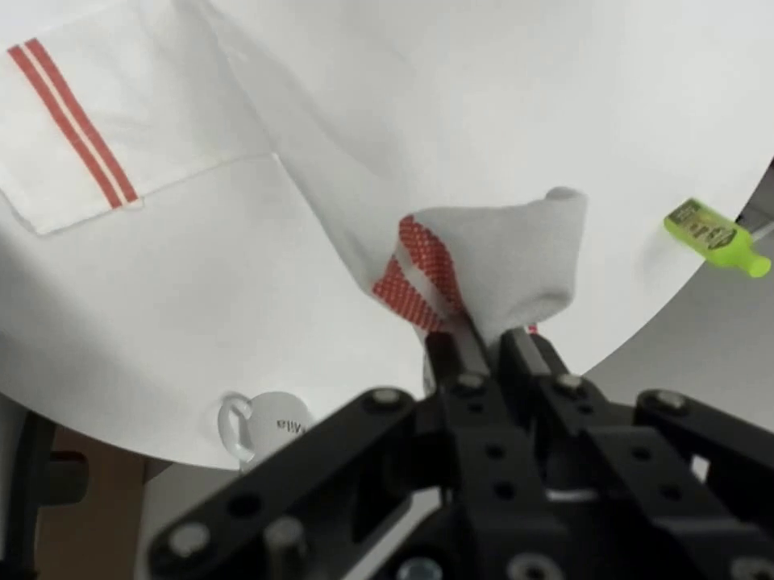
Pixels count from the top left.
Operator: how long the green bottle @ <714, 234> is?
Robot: roughly 11.6 cm
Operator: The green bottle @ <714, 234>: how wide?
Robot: roughly 4.8 cm
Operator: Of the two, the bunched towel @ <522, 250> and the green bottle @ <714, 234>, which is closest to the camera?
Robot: the bunched towel
